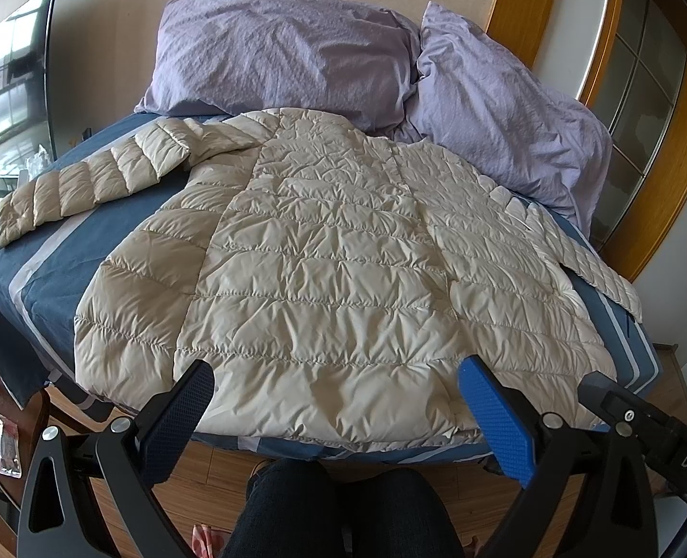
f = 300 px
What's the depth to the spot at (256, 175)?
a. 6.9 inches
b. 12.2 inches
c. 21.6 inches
b
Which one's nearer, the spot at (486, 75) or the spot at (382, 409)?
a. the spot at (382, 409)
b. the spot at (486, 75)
a
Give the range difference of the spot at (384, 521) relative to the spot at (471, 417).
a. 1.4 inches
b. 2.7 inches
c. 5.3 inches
c
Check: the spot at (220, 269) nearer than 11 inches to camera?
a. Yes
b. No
a
